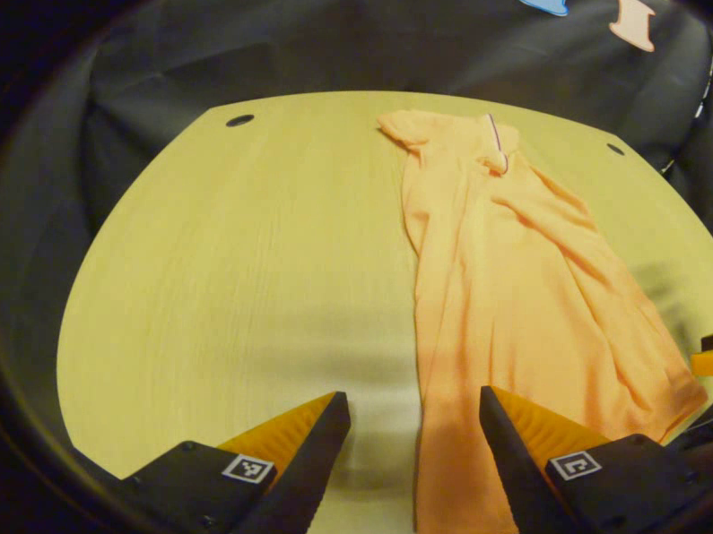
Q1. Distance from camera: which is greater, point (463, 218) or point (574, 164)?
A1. Point (574, 164)

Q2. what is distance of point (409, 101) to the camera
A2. 0.506 m

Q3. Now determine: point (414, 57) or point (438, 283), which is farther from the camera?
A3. Point (414, 57)

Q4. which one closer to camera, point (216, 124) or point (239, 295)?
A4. Point (239, 295)

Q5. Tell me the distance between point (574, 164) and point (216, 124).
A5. 0.684 m

